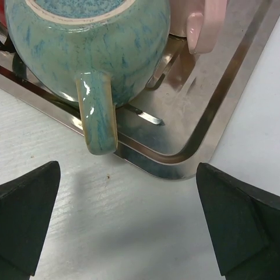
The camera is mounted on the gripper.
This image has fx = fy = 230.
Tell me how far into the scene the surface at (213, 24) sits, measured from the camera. 16.4cm
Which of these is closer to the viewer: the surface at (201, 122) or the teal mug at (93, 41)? the teal mug at (93, 41)
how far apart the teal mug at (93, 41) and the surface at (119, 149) 8.6cm
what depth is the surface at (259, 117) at 19.9cm
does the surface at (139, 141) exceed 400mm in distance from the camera no
